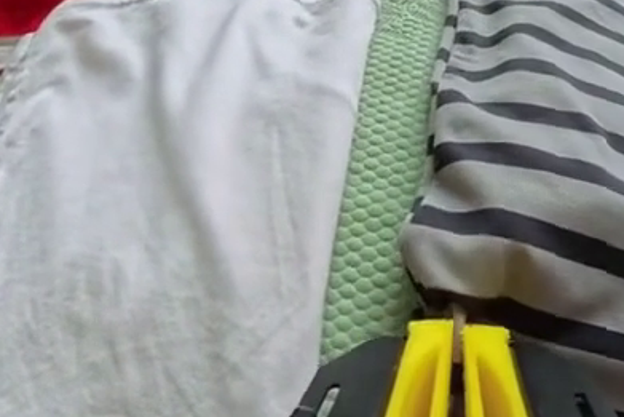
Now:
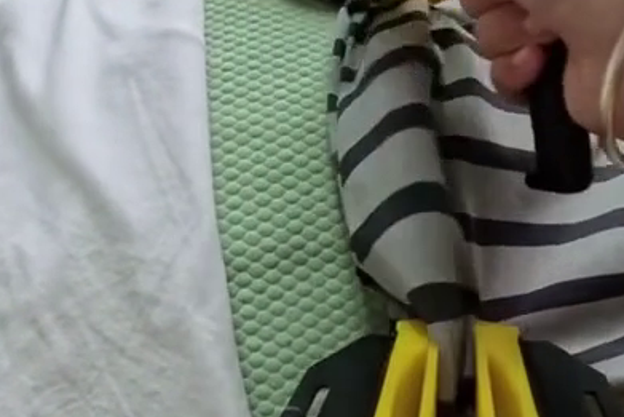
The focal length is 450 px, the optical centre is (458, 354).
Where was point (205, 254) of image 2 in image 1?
[301, 341]
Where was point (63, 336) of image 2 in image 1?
[136, 369]
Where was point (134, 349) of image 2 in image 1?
[204, 411]
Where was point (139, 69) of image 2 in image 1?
[284, 119]
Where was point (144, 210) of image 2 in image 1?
[251, 273]
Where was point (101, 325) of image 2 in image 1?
[177, 374]
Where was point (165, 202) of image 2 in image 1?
[275, 271]
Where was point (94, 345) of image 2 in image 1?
[165, 392]
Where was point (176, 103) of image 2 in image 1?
[312, 167]
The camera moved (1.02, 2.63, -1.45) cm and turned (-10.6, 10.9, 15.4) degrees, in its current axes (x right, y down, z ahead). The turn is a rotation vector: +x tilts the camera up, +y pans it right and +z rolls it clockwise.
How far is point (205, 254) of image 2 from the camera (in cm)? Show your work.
In image 1: (301, 341)
Lens distortion: too large to triangulate
Estimated depth: about 16.2 cm
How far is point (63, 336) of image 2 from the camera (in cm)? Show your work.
In image 1: (136, 369)
Lens distortion: too large to triangulate
Estimated depth: about 14.7 cm
